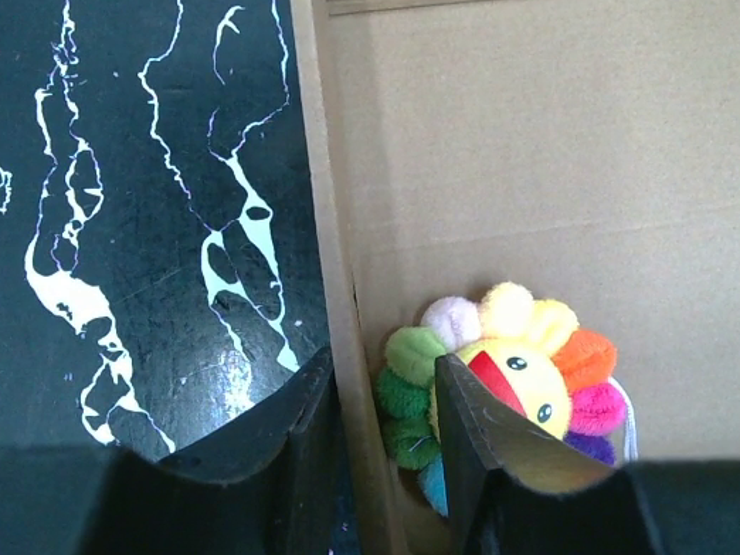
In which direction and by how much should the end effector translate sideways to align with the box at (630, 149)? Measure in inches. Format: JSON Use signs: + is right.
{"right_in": 3.1}
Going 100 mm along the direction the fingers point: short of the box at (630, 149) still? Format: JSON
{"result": false}
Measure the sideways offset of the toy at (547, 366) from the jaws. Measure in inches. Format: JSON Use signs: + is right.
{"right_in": 1.6}
